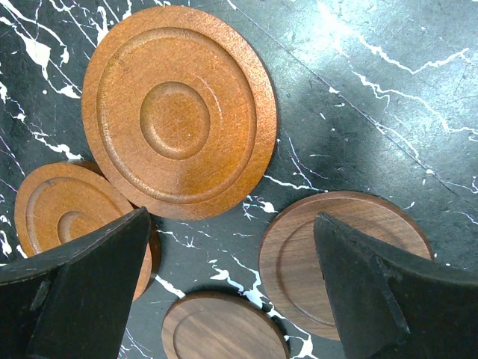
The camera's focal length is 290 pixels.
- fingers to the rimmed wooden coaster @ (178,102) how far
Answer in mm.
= 67
